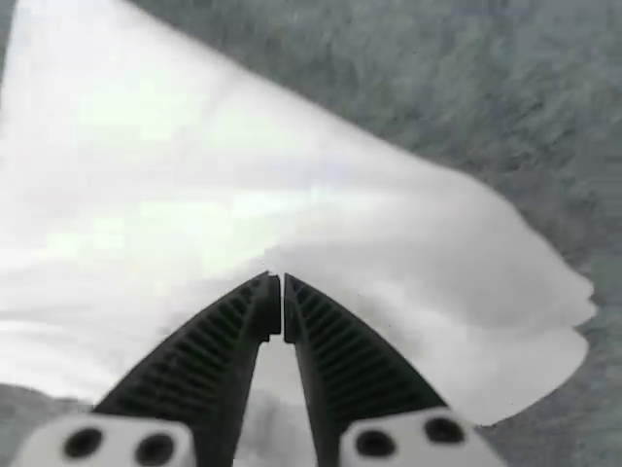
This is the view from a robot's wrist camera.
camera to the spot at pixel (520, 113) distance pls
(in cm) 12.1
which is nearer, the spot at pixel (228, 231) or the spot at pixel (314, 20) spot at pixel (314, 20)
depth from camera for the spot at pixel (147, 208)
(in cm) 15.0
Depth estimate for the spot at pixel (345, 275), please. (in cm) 15.2
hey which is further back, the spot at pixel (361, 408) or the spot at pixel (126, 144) spot at pixel (126, 144)
